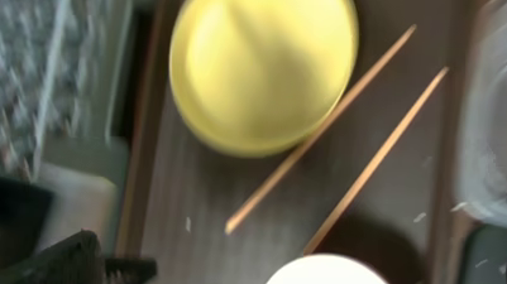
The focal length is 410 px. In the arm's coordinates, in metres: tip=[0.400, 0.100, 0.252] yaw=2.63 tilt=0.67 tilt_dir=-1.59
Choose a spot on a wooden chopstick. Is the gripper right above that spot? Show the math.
Wooden chopstick: at (411, 114)
Going straight down, the gripper lands at: (409, 206)
Offset right in the image ≈ 0.004 m
Offset up in the image ≈ 0.075 m
Image right, in the arm's axes = (cos(yaw), sin(yaw)) = (cos(2.63), sin(2.63)) = (-0.872, 0.490)
Image up, in the arm's axes = (-sin(yaw), cos(yaw)) = (-0.490, -0.872)
Move = offset right × image right + offset up × image up = 0.004 × (-0.872, 0.490) + 0.075 × (-0.490, -0.872) = (-0.040, -0.063) m
New position = tip + move = (0.400, 0.100) + (-0.040, -0.063) = (0.360, 0.037) m
Distance to move = √((-0.040)² + (-0.063)²) = 0.075 m
Lined up (within 0.02 m)? 0.075 ≥ 0.02, so no
